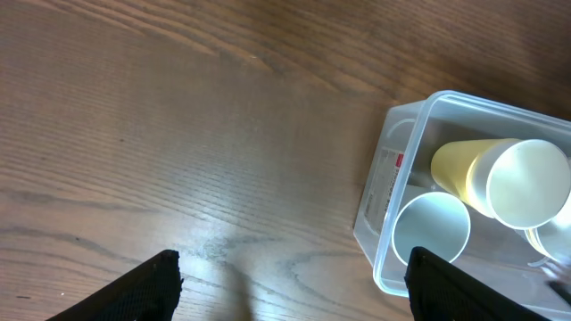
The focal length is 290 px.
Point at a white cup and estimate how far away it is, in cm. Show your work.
Position in the image: (520, 186)
Edges: (500, 222), (542, 141)
Size in the image = √((542 − 500)² + (222 − 141)²) = 91 px
Actual size ≈ 7.5 cm
Depth = focal length × actual size ÷ size in the image = 290 × 7.5 ÷ 91 = 23.9 cm
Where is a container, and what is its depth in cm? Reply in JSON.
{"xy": [449, 107], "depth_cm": 26.0}
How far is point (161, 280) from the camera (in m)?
0.084
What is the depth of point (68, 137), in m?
0.302
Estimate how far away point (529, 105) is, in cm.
35.0
